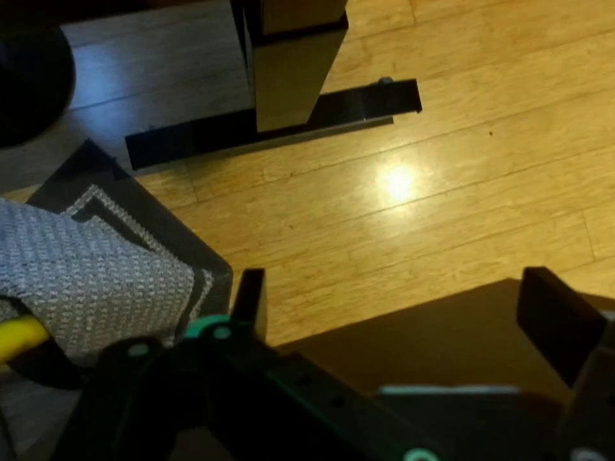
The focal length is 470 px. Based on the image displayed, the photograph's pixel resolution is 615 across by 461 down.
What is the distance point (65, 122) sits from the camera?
109.7 centimetres

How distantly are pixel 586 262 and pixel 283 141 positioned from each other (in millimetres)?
845

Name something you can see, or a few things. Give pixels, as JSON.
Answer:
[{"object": "brown panel", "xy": [417, 340]}]

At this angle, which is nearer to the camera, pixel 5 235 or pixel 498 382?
pixel 498 382

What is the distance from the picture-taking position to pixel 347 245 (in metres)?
1.162

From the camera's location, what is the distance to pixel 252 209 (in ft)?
3.726

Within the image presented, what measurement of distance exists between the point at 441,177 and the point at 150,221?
72.1 cm

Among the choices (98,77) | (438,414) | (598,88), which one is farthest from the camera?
(598,88)

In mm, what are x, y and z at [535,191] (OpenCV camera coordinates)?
(585, -101, 1211)

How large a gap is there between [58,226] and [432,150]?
34.42 inches

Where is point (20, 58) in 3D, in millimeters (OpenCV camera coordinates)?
(-658, -394, 1074)

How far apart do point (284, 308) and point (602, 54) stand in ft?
3.425

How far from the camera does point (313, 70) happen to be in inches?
23.39

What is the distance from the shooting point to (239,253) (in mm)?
1134

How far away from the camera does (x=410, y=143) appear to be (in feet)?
3.849

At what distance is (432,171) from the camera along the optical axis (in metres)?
1.181

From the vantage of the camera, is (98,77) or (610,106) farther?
(610,106)

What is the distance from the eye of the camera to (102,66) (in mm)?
1104
